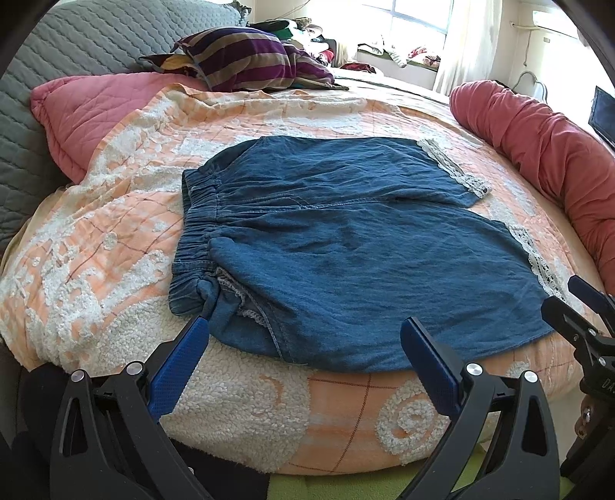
Tell me the distance from the viewpoint to the spot at (218, 440). Measure in cm. Roughly is fine. Reply in plain English. I'd say 12 cm.
Determine whether the striped pillow near (245, 57) is located at a distance greater than 20 cm from the camera. (Y/N) Y
For the spot at (451, 262) and the spot at (198, 378), how much farther from the camera is the first in cm? Roughly is fine. Reply in plain English. 8 cm.
Which is closest to the camera between the spot at (322, 163) and the spot at (389, 435)? Reply in plain English. Going with the spot at (389, 435).
As seen in the photo, which lies farther from the camera: the spot at (357, 198) or the spot at (248, 109)? Reply in plain English. I'd go with the spot at (248, 109).
how far apart the spot at (248, 109) and the striped pillow near (245, 57)
Measure in cm. Roughly is fine. Reply in plain English. Approximately 23 cm.
